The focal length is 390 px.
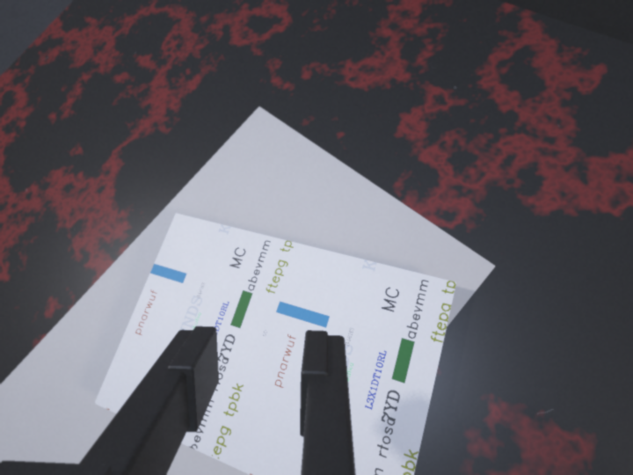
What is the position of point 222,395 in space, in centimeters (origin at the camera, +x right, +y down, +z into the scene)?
(-5.4, 9.1, 22.5)

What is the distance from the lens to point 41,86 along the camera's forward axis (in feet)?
1.215

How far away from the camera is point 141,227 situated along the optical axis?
29.3 cm

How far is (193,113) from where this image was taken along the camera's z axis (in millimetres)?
317

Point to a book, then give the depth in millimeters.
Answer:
(267, 343), 229 millimeters

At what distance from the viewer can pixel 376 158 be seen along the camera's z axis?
0.877 feet

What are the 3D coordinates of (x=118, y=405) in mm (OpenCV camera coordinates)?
(-120, 102, 238)

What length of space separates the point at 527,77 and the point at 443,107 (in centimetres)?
5.7

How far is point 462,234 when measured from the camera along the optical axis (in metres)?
0.238

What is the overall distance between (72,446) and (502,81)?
0.369 m

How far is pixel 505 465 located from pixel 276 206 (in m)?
0.198

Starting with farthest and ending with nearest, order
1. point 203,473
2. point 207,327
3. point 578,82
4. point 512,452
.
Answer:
point 578,82 > point 203,473 > point 512,452 > point 207,327

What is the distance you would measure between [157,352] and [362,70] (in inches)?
9.52

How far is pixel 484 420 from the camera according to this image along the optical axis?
8.04 inches

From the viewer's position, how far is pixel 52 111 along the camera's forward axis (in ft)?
1.168

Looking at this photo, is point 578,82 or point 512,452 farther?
point 578,82

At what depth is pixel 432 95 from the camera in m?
0.273

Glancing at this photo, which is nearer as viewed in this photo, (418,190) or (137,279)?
(418,190)
